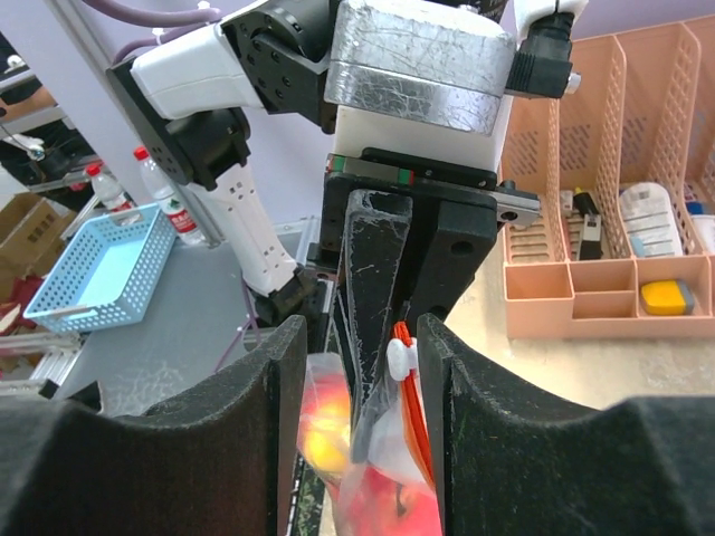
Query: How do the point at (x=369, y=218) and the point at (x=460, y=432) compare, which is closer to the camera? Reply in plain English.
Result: The point at (x=460, y=432).
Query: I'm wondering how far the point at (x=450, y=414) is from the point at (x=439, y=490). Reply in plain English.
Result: It's about 2.5 cm.
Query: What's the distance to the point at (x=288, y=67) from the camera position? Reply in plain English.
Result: Depth: 22.9 cm.
